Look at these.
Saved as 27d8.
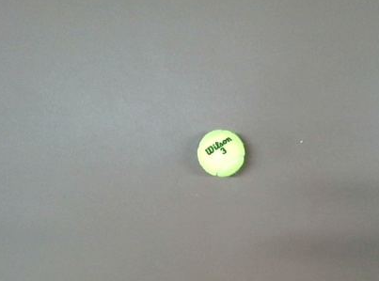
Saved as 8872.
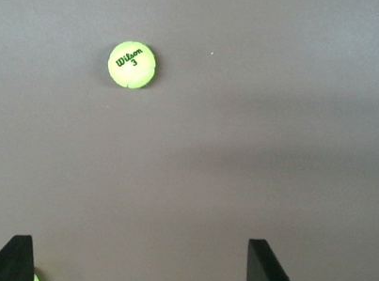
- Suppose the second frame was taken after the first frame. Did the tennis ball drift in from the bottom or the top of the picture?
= the bottom
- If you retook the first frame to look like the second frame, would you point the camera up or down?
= down
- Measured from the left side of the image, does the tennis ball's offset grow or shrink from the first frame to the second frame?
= shrink
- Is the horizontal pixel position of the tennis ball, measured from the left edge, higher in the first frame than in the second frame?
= yes
